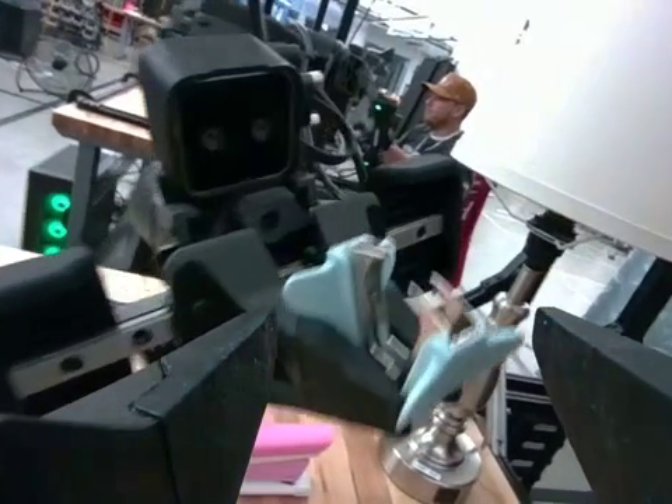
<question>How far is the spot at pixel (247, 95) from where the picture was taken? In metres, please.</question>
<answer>0.163 metres</answer>
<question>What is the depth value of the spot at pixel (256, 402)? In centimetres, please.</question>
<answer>9.2 centimetres</answer>
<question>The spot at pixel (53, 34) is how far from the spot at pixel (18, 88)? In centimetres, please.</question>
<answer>88.6 centimetres</answer>
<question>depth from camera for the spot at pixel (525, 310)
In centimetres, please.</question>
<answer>47.4 centimetres</answer>
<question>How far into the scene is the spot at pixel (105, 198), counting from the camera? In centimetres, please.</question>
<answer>181.4 centimetres</answer>
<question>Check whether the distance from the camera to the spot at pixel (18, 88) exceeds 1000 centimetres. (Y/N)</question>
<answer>N</answer>
